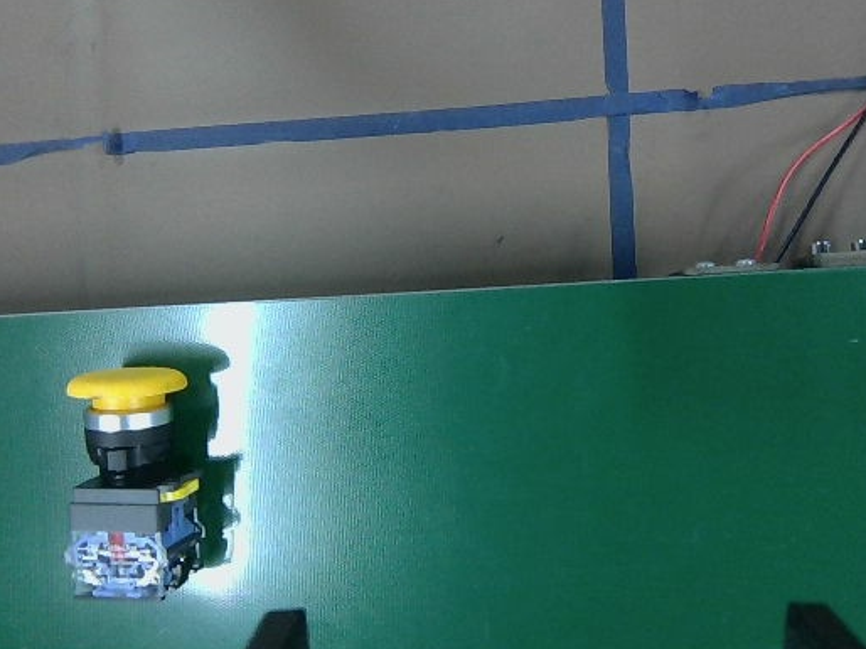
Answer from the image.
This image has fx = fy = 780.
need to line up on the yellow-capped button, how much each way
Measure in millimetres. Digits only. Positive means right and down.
[-141, -28]

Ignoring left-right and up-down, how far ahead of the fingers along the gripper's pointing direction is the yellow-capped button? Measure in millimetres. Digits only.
122

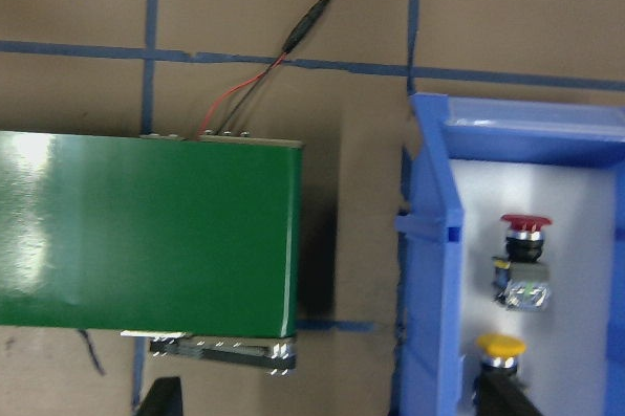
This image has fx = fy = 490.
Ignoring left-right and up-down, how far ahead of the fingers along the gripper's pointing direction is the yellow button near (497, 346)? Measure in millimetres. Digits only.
228

